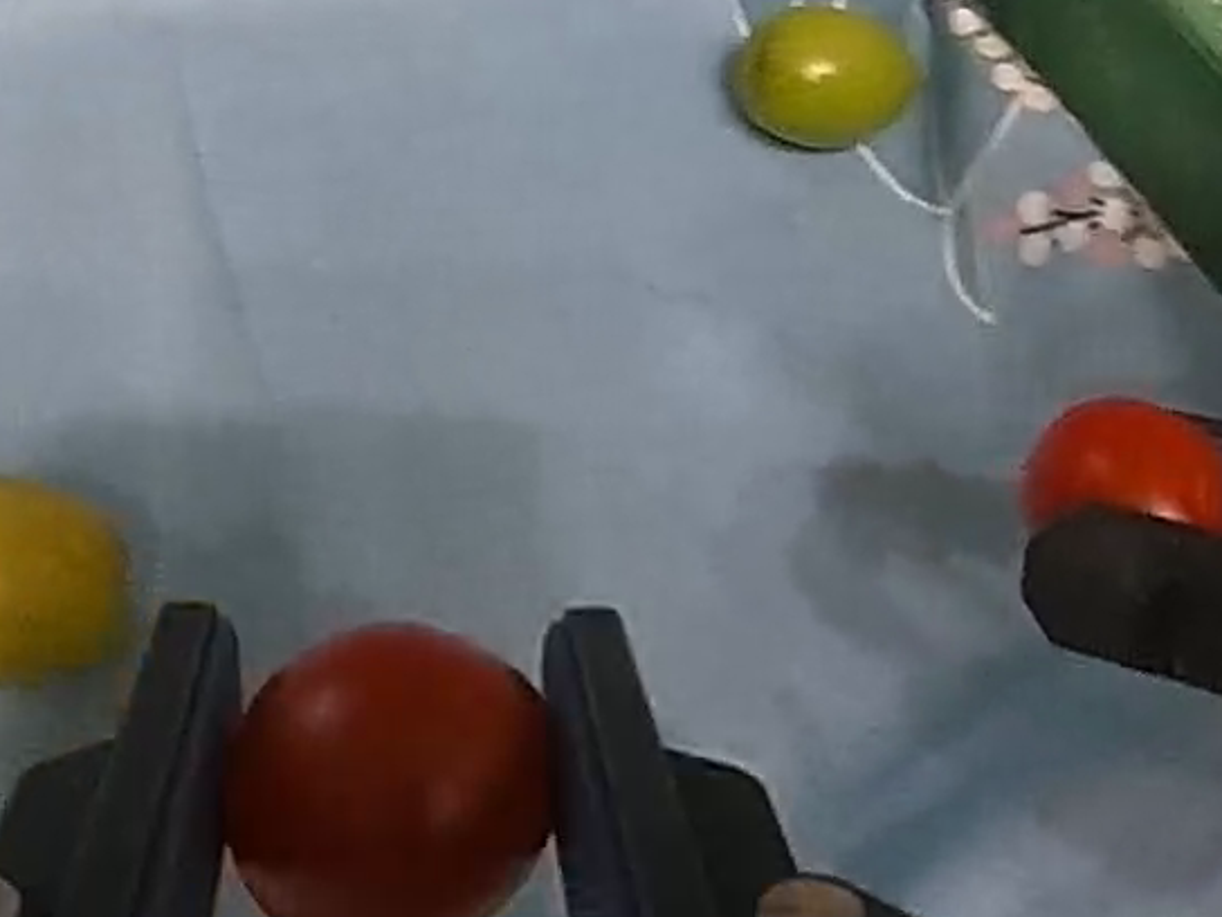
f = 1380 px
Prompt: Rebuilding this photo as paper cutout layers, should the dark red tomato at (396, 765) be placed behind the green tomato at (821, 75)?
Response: No.

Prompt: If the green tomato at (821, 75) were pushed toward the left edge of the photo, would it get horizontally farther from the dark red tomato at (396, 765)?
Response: No.

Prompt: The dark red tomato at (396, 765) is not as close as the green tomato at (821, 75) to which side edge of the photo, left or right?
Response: Right.

